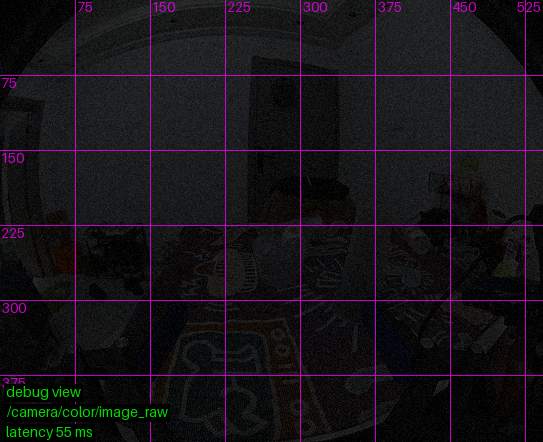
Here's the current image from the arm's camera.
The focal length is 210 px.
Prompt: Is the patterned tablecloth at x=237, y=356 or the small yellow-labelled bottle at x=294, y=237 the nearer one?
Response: the patterned tablecloth

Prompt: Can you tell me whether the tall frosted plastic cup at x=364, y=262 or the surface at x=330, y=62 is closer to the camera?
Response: the tall frosted plastic cup at x=364, y=262

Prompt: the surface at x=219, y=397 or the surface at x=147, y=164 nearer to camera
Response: the surface at x=219, y=397

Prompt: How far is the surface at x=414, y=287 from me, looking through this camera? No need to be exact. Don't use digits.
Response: thirty-eight centimetres

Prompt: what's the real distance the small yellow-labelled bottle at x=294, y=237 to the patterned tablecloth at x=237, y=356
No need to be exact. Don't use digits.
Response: thirty-two centimetres

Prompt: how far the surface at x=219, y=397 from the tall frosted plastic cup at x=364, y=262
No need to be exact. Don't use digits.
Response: twenty-six centimetres

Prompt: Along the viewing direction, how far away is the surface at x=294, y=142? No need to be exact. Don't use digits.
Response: one hundred eighty-two centimetres

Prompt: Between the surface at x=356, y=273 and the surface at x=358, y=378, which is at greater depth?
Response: the surface at x=356, y=273

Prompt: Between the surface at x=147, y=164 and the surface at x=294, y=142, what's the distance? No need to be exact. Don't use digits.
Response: one hundred thirty-nine centimetres

